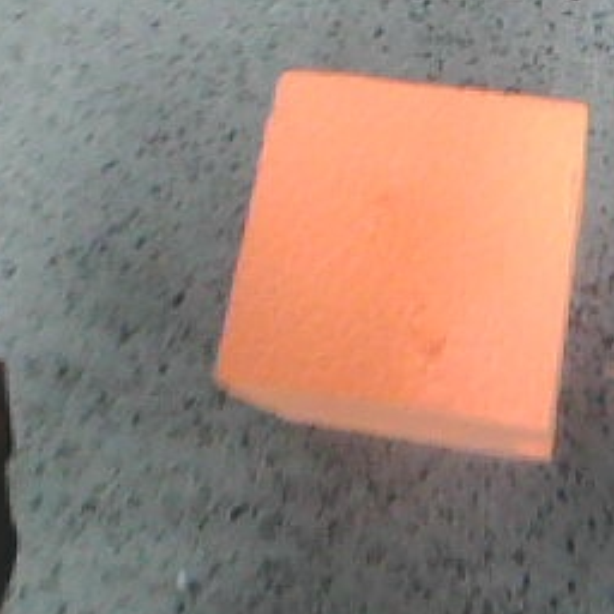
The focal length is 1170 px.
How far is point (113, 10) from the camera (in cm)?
30.1
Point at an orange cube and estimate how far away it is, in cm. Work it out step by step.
Location: (408, 253)
Edges: (247, 242), (573, 282)
Span in the image = √((573 - 247)² + (282 - 242)²) = 328 px
Actual span ≈ 5.9 cm
Depth = focal length · actual span / span in the image = 1170 · 5.9 / 328 = 21.0 cm
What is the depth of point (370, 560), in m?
0.25
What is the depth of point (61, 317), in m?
0.28
